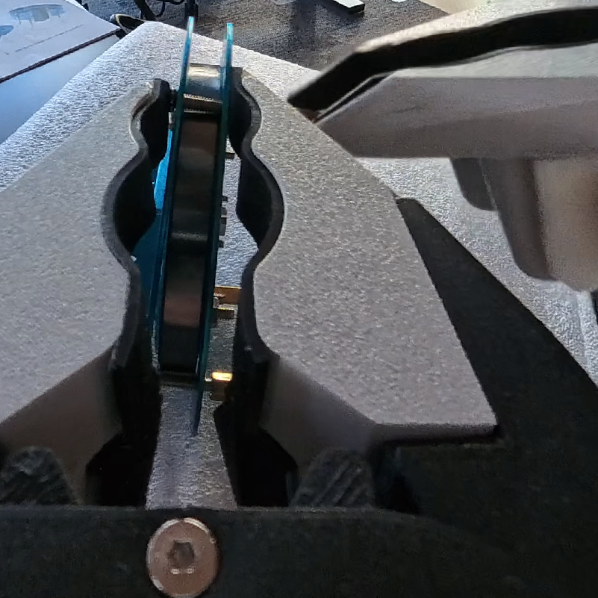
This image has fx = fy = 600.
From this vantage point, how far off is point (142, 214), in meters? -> Roughly 0.104 m.
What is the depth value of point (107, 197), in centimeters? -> Roughly 9.2 cm.
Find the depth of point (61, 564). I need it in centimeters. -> Roughly 5.5 cm.
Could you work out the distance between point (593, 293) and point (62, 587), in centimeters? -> Roughly 135.6 cm.
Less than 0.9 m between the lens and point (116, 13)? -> No.
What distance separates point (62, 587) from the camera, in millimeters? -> Roughly 54 mm.
